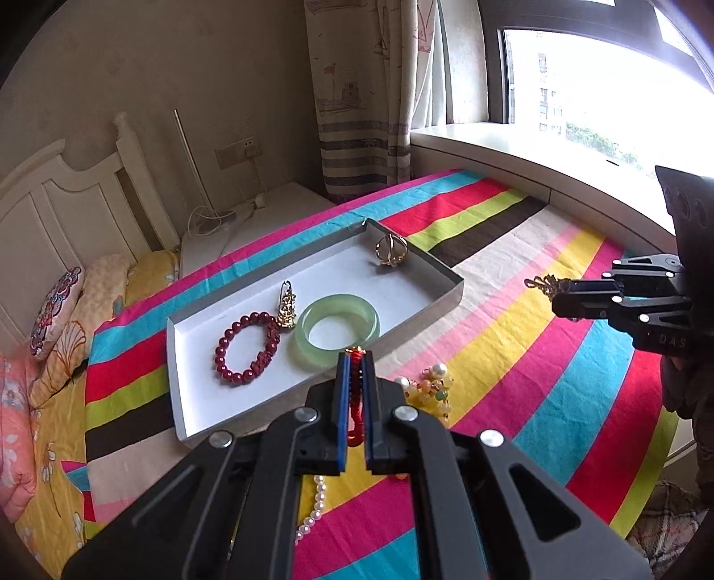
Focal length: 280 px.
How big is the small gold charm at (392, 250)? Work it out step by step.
Actual span: about 3.8 cm
Endpoints: (383, 237), (400, 263)
Apparent span = sqrt((400 - 383)^2 + (263 - 237)^2) = 31 px
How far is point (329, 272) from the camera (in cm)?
33.0
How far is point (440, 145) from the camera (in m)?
0.577
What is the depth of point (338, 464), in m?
0.067
